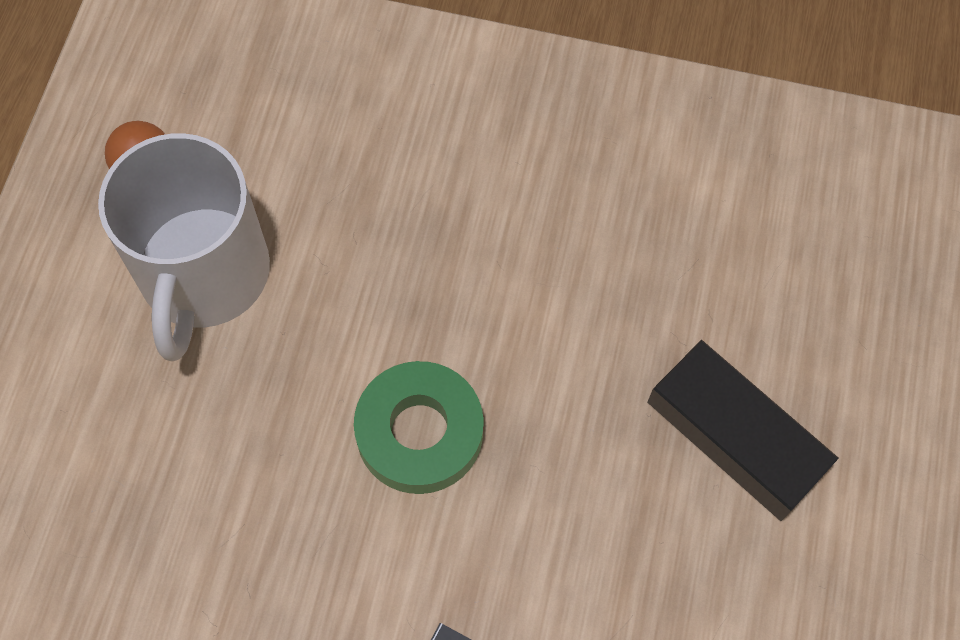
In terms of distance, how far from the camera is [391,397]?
0.715 m

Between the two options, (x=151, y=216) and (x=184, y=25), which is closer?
(x=151, y=216)

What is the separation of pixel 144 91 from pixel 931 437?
0.521m

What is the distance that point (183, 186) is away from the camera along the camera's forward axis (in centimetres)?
74.5

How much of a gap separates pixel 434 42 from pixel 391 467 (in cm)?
29.0

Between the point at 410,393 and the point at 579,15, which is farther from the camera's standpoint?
the point at 579,15

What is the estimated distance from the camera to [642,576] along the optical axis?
698mm

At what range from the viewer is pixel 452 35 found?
0.829 meters

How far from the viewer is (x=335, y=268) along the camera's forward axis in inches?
30.12

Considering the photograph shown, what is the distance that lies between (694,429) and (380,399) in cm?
17.5

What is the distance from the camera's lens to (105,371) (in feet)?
2.424

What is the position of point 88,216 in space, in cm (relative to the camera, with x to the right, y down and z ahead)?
(-23.7, -6.3, 77.6)

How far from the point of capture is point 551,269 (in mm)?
767

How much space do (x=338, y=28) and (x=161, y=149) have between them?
178mm

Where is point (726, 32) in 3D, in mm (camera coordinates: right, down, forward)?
(362, -423, 1883)

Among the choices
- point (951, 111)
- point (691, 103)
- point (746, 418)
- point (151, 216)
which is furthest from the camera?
point (951, 111)

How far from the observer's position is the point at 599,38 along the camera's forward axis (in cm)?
187.7

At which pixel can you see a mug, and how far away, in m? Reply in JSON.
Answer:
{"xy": [180, 219], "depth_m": 0.772}
